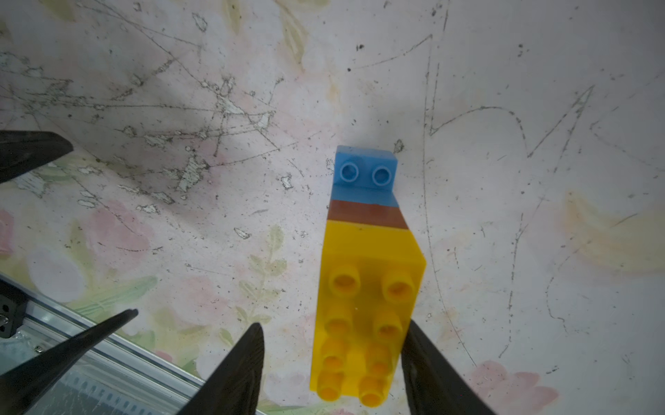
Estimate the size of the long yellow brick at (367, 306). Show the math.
Physical size ≈ 6.5 cm
Endpoints: (357, 396), (378, 225)
Size in pixels = √((378 − 357)² + (396 − 225)²) = 172 px
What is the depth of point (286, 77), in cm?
15.9
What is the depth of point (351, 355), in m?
0.087
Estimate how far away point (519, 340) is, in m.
0.229
